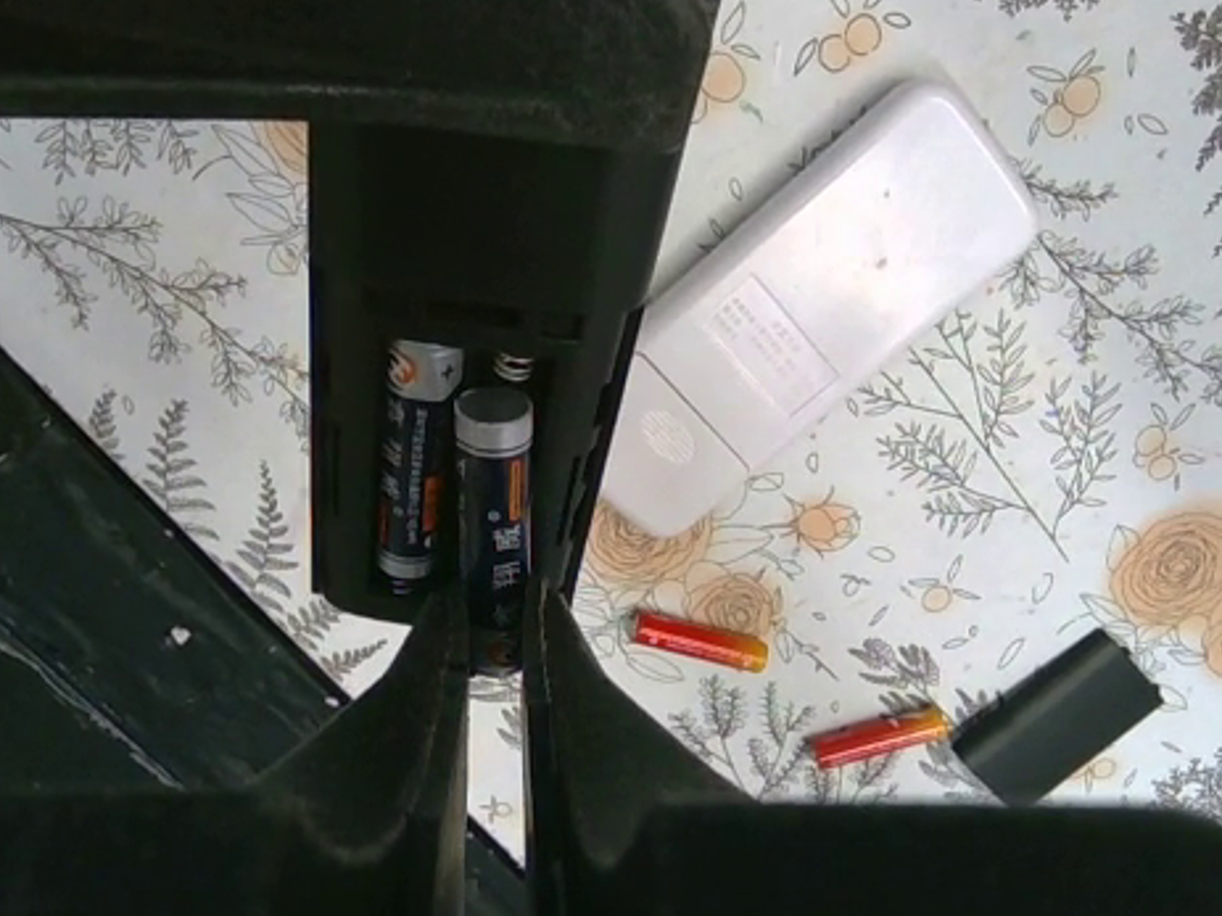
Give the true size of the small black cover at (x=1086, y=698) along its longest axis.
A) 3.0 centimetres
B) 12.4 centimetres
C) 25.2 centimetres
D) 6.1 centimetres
D)
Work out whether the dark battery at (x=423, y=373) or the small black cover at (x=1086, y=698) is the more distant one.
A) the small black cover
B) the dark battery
A)
